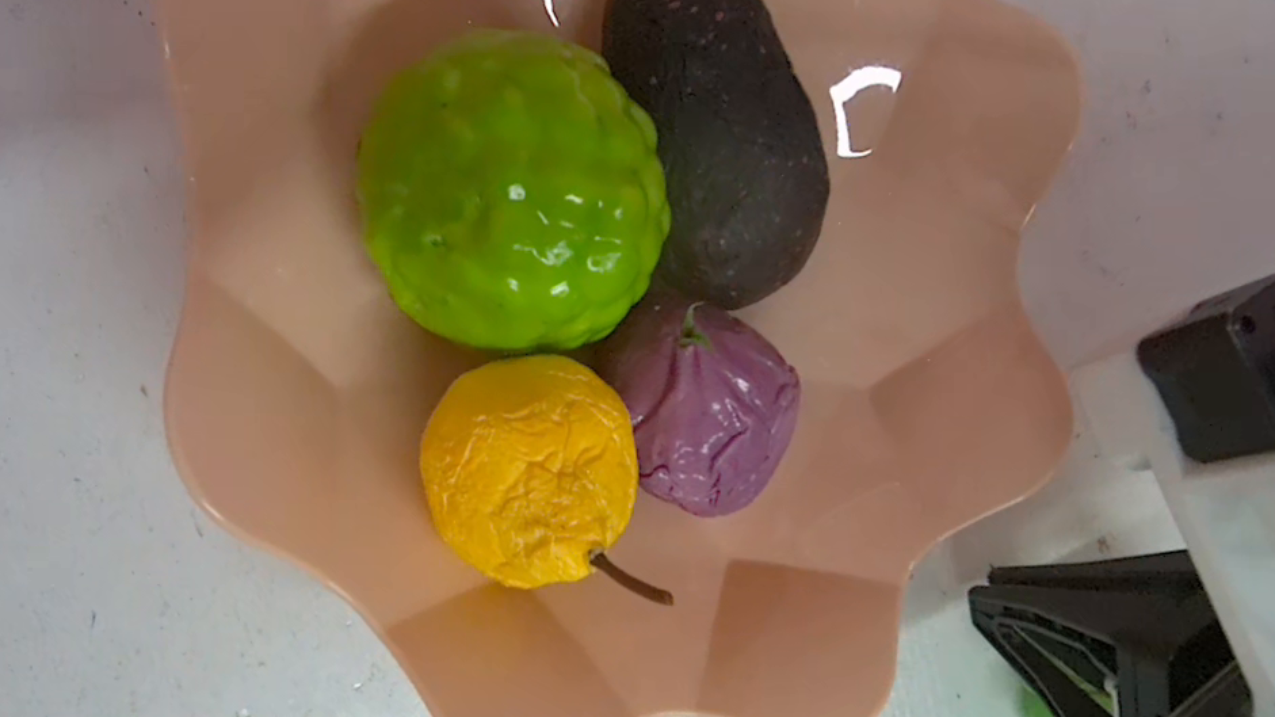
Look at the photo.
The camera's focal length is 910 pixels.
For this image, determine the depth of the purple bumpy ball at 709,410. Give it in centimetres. 23.2cm.
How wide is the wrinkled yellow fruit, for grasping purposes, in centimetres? 5.0cm.
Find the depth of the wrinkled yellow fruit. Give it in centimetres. 20.5cm.
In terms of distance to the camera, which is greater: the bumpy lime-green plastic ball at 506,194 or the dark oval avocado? The dark oval avocado.
